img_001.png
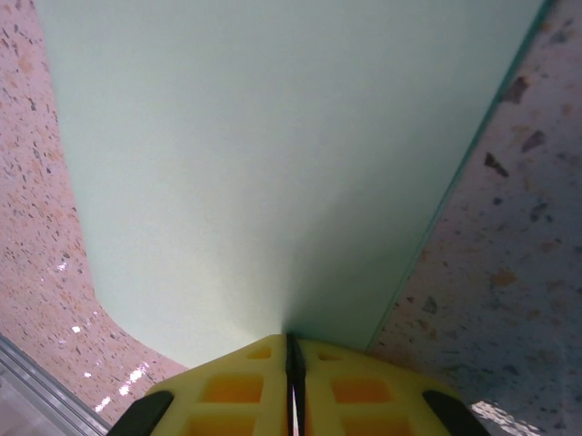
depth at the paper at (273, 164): 69 millimetres.
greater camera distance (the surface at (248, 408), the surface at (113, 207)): The surface at (113, 207).
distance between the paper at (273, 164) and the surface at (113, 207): 60 millimetres.
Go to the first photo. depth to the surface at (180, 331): 117 millimetres.
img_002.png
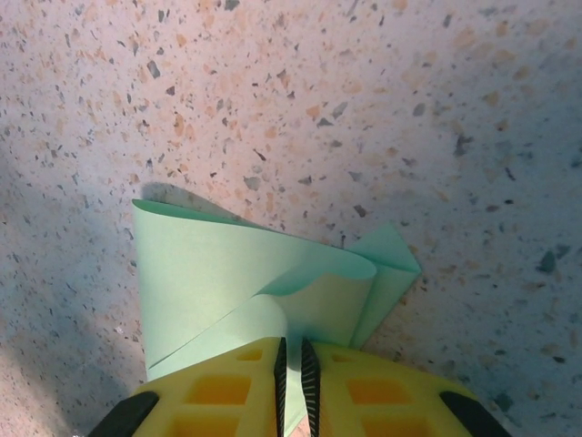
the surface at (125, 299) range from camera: 127 millimetres.
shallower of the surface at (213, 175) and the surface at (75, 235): The surface at (213, 175).
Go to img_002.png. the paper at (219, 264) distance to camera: 97 millimetres.
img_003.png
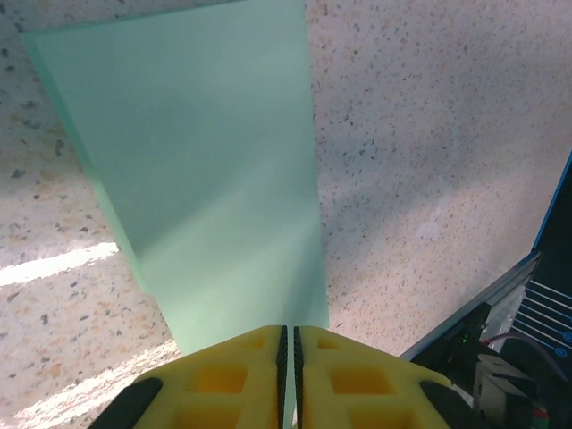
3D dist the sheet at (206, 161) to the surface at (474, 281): 409 millimetres.
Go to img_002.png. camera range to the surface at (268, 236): 89 millimetres.
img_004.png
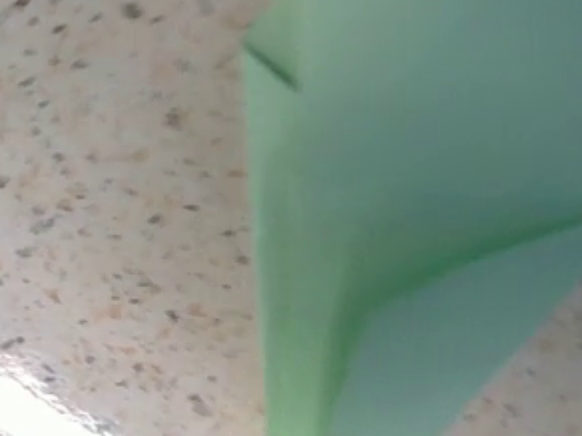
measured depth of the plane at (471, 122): 176 millimetres.
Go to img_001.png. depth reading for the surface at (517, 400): 66 millimetres.
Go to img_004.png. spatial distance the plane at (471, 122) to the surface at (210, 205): 62 millimetres.
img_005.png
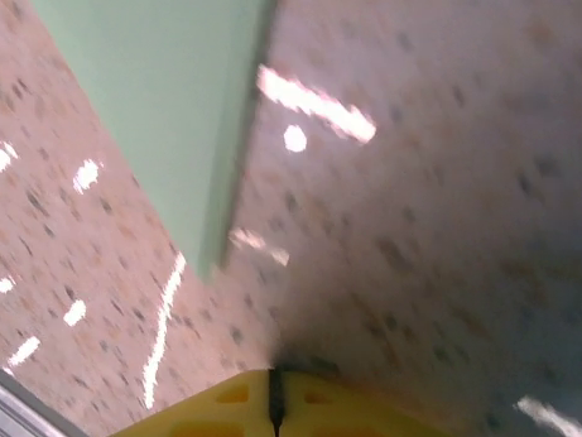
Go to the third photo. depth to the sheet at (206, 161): 141 millimetres.
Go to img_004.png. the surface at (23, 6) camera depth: 168 millimetres.
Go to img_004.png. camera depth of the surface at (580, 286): 185 millimetres.
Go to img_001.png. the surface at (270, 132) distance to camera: 66 millimetres.
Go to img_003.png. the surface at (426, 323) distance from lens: 380 millimetres.
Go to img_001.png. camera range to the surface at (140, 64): 74 millimetres.
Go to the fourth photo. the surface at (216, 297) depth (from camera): 177 millimetres.
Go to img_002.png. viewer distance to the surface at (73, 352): 158 millimetres.
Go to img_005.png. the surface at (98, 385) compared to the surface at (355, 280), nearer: The surface at (355, 280).
